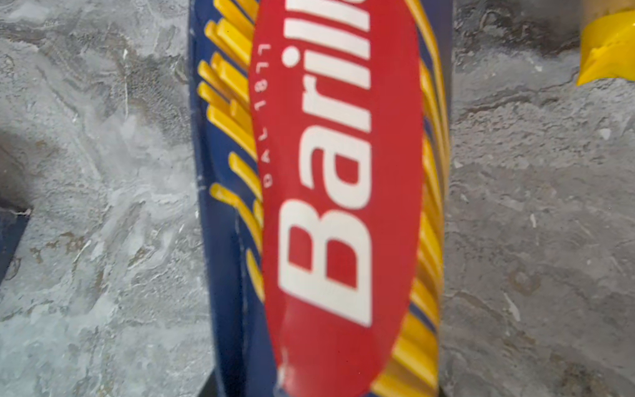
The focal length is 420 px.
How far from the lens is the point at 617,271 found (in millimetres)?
210

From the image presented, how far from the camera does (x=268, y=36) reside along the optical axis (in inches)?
2.98

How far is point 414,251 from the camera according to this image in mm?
68

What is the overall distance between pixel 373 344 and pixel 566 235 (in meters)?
0.19

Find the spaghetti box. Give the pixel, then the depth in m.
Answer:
[324,138], 0.071 m

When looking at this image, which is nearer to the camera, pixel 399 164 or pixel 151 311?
pixel 399 164

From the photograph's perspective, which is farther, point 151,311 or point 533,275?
point 151,311

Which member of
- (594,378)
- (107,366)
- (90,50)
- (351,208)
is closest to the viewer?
(351,208)

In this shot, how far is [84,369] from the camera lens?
24.6 cm

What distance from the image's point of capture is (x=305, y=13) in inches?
2.95

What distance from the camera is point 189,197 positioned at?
0.830 feet

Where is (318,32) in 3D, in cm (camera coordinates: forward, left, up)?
(7.4, 0.0, 2.9)

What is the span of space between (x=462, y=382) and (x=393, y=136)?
0.18m

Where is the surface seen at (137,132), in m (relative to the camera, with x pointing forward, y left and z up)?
(0.267, 0.117, 0.041)

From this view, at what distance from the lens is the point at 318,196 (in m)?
0.07

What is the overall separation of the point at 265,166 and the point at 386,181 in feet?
0.07

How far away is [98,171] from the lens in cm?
26.7

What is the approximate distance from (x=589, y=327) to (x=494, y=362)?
1.84 inches
